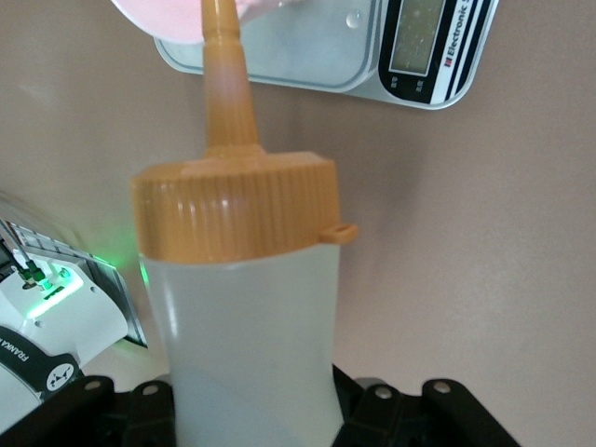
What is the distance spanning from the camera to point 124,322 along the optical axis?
561mm

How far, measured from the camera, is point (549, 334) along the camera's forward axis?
0.914ft

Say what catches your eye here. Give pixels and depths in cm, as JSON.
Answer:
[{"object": "orange cap", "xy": [237, 209], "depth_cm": 7.9}, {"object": "pink cup", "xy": [178, 19], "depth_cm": 13.3}, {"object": "sauce bottle", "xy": [248, 318], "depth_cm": 9.0}, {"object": "thin nozzle", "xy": [223, 56], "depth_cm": 10.9}]

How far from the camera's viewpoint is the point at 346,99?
244mm

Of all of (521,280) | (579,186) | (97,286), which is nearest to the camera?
(579,186)

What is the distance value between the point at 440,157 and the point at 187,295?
0.667 ft

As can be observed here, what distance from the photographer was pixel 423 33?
0.188m

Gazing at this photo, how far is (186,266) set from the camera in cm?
8.5

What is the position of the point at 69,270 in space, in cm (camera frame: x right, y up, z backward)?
(-33.6, -6.6, -52.0)

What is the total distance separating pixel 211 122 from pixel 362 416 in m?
0.097

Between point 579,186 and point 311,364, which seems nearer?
point 311,364

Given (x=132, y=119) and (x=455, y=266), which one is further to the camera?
(x=132, y=119)

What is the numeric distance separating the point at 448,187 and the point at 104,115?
320mm

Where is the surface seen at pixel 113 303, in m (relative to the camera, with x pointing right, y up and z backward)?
(-0.284, -0.119, -0.543)

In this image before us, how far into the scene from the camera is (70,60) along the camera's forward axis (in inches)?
12.90

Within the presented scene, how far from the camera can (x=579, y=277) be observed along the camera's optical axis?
0.245m

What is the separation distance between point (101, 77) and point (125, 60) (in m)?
0.038

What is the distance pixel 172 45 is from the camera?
232 millimetres
